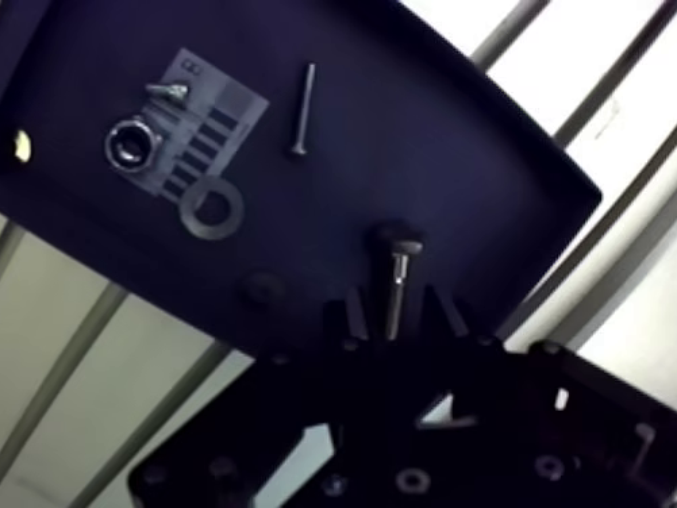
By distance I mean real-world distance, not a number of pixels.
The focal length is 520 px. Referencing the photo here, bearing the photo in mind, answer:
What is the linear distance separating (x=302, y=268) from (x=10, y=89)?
12.5cm

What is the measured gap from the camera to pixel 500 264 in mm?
210

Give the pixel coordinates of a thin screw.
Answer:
[303,107]

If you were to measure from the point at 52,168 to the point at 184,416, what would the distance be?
129 mm

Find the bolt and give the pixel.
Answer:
[400,270]

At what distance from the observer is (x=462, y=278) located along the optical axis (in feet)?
0.696

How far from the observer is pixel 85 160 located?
6.59 inches

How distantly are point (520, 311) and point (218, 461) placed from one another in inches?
7.02

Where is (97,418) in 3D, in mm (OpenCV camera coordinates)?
(-114, 79, 219)

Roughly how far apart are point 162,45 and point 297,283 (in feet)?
0.334

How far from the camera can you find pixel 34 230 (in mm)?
148

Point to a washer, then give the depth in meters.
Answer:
[212, 207], 0.182 meters

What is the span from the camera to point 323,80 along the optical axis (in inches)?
6.77

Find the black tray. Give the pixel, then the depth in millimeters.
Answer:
(450,147), 189 millimeters

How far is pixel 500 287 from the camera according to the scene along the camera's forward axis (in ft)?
0.677

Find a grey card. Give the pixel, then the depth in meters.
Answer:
(215, 120), 0.171 meters

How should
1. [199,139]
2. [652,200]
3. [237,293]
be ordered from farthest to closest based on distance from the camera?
1. [652,200]
2. [237,293]
3. [199,139]

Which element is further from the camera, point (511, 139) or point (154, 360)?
point (154, 360)

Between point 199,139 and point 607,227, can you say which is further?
point 607,227

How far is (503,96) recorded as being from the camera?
15.9 cm

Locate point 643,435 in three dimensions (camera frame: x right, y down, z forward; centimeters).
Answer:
(7.0, 4.1, 9.8)

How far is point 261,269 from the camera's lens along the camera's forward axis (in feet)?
0.642
